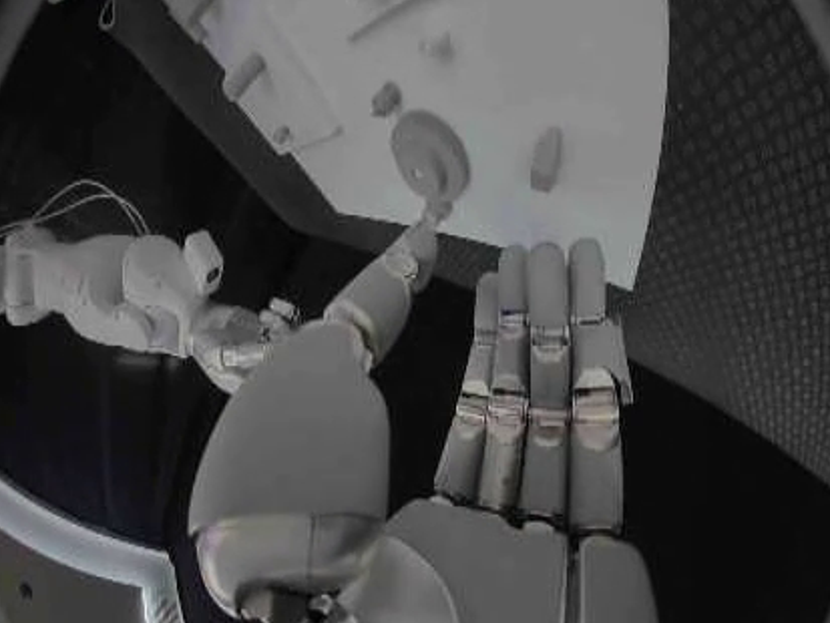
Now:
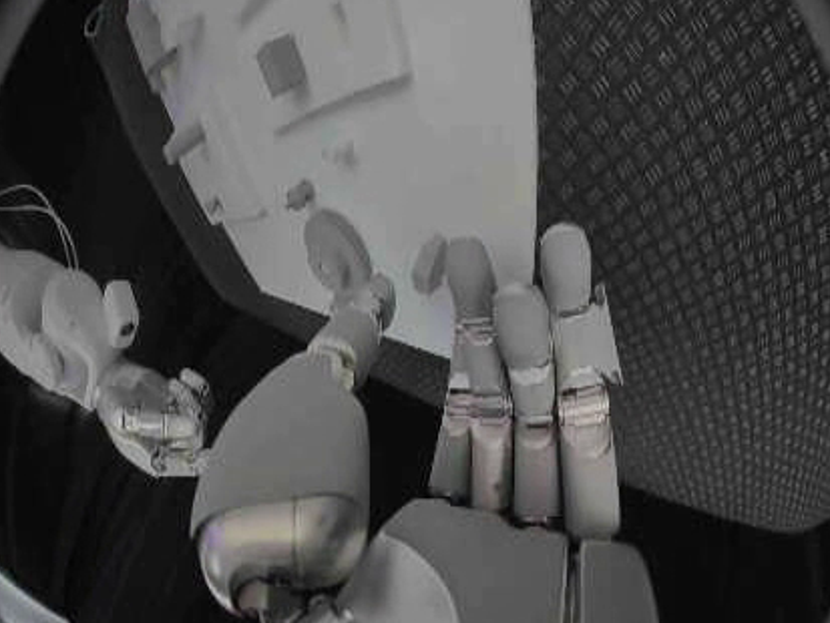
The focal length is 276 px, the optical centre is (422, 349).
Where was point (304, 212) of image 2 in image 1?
[392, 117]
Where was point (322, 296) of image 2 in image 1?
[414, 205]
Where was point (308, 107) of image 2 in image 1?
[391, 2]
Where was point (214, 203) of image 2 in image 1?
[281, 134]
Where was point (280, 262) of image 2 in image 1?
[361, 177]
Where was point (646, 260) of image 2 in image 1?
[769, 172]
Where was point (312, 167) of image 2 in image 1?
[399, 67]
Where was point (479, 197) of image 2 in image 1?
[599, 87]
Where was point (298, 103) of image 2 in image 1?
out of view
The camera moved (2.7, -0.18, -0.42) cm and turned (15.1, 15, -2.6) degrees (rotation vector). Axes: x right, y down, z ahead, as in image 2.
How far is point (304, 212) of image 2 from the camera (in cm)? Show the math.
Match in image 1: (392, 117)
Lens distortion: too large to triangulate
Depth by eye ≈ 20.3 cm
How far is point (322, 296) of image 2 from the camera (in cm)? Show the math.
Match in image 1: (414, 205)
Lens distortion: too large to triangulate
Depth by eye ≈ 28.9 cm
